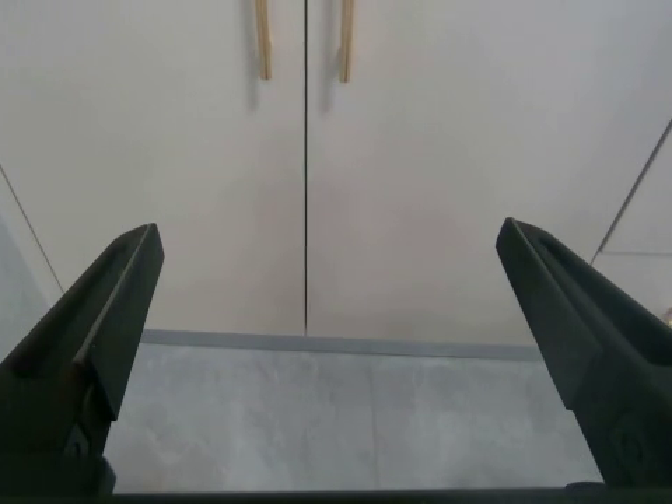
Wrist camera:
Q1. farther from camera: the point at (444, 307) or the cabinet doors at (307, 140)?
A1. The point at (444, 307)

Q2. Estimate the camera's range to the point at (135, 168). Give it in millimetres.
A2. About 542 millimetres

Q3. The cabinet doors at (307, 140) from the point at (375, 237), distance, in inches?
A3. About 6.6 inches

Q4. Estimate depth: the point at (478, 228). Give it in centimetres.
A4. About 60.3 centimetres

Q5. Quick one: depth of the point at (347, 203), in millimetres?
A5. About 578 millimetres

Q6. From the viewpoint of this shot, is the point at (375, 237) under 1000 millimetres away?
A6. Yep

